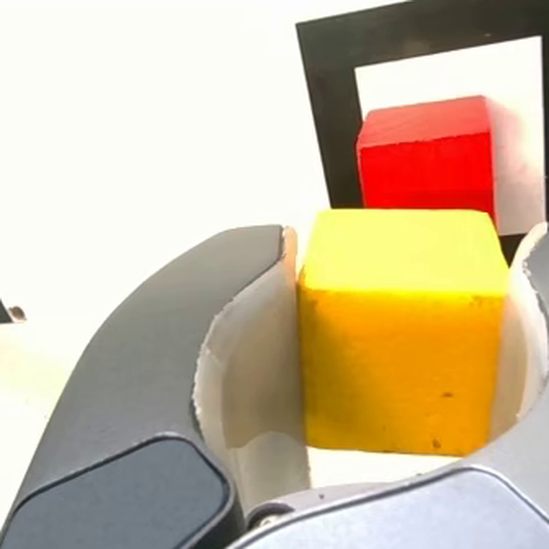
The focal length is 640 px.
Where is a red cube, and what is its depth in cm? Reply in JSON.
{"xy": [424, 156], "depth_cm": 19.4}
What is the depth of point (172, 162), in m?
0.255
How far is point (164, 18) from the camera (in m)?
0.226
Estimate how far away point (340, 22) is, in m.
0.216
